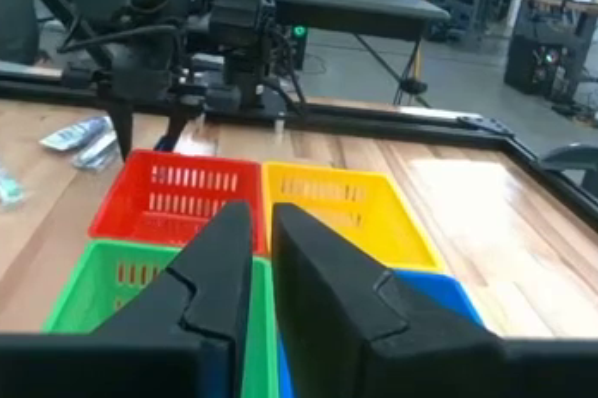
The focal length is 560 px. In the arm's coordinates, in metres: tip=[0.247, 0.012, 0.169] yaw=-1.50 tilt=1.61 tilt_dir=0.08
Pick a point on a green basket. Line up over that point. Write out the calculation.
Green basket: pixel (121, 266)
Going straight down, the gripper lands: below the picture
Gap right in the picture ~ -0.058 m
Gap up in the picture ~ 0.201 m
Picture right, in the arm's axes = (cos(yaw), sin(yaw)) = (cos(-1.50), sin(-1.50)) = (0.071, -0.997)
Picture up, in the arm's axes = (-sin(yaw), cos(yaw)) = (0.997, 0.071)
Move = gap right * picture right + gap up * picture up = -0.058 * (0.071, -0.997) + 0.201 * (0.997, 0.071) = (0.196, 0.072) m
Target = tip + move = (0.247, 0.012) + (0.196, 0.072) = (0.443, 0.084) m
Distance to move = sqrt(0.196**2 + 0.072**2) = 0.209 m
Lined up to begin with (within 0.02 m)? 0.209 >= 0.02, so no
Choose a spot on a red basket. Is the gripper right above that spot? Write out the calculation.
Red basket: pixel (174, 189)
Going straight down, the gripper lands: below the picture
Gap right in the picture ~ -0.036 m
Gap up in the picture ~ 0.349 m
Picture right, in the arm's axes = (cos(yaw), sin(yaw)) = (cos(-1.50), sin(-1.50)) = (0.071, -0.997)
Picture up, in the arm's axes = (-sin(yaw), cos(yaw)) = (0.997, 0.071)
Move = gap right * picture right + gap up * picture up = -0.036 * (0.071, -0.997) + 0.349 * (0.997, 0.071) = (0.345, 0.061) m
Target = tip + move = (0.247, 0.012) + (0.345, 0.061) = (0.592, 0.073) m
Distance to move = sqrt(0.345**2 + 0.061**2) = 0.350 m
Lined up (within 0.02 m)? 0.350 >= 0.02, so no
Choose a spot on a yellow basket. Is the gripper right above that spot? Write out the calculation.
Yellow basket: pixel (353, 199)
Going straight down, the gripper lands: below the picture
Gap right in the picture ~ 0.120 m
Gap up in the picture ~ 0.347 m
Picture right, in the arm's axes = (cos(yaw), sin(yaw)) = (cos(-1.50), sin(-1.50)) = (0.071, -0.997)
Picture up, in the arm's axes = (-sin(yaw), cos(yaw)) = (0.997, 0.071)
Move = gap right * picture right + gap up * picture up = 0.120 * (0.071, -0.997) + 0.347 * (0.997, 0.071) = (0.354, -0.095) m
Target = tip + move = (0.247, 0.012) + (0.354, -0.095) = (0.601, -0.083) m
Distance to move = sqrt(0.354**2 + (-0.095)**2) = 0.367 m
Lined up (within 0.02 m)? 0.367 >= 0.02, so no
